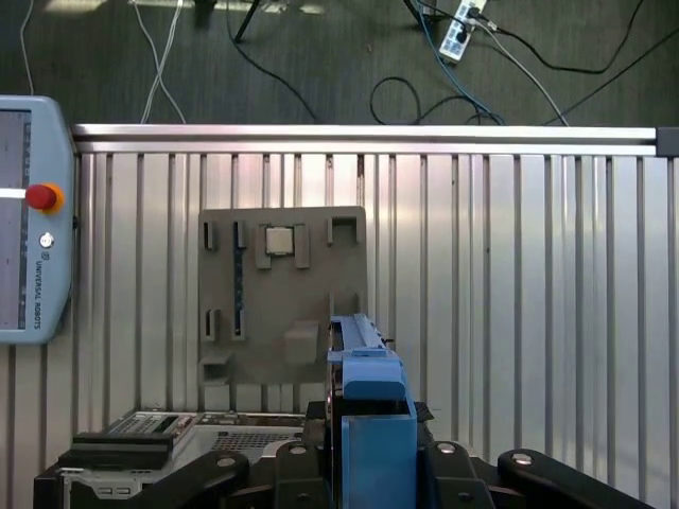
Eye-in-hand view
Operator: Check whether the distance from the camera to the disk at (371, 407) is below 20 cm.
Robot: yes
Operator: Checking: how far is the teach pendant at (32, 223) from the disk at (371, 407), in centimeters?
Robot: 53.0 cm
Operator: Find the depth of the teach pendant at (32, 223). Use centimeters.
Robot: 49.4 cm
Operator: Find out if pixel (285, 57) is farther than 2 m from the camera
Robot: no
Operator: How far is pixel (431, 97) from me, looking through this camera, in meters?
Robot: 1.390 m
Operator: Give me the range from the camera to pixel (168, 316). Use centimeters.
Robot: 52.9 cm
